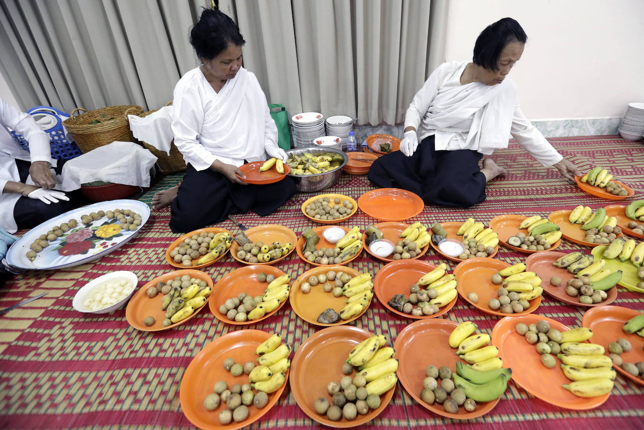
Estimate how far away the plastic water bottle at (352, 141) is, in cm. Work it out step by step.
Edge pixels: (351, 131), (351, 151)
Physical size ≈ 27.1 cm
Apparent size = 151 − 131 = 20 px
Focal length ≈ 310 px
Distance from the camera = focal length × physical size / apparent size = 310 × 27.1 / 20 = 420.1 cm
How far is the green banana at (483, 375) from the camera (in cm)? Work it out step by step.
Edge pixels: (456, 370), (509, 378)
Physical size ≈ 24.4 cm
Apparent size = √((509 − 456)² + (378 − 370)²) = 54 px
Distance from the camera = focal length × physical size / apparent size = 310 × 24.4 / 54 = 140.1 cm
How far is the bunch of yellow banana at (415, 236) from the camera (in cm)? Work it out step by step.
Edge pixels: (406, 228), (427, 245)
Physical size ≈ 20.3 cm
Apparent size = √((427 − 406)² + (245 − 228)²) = 27 px
Distance from the camera = focal length × physical size / apparent size = 310 × 20.3 / 27 = 233.1 cm
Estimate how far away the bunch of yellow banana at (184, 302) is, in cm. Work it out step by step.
Edge pixels: (164, 306), (211, 289)
Physical size ≈ 30.8 cm
Apparent size = √((211 − 164)² + (306 − 289)²) = 50 px
Distance from the camera = focal length × physical size / apparent size = 310 × 30.8 / 50 = 191.0 cm
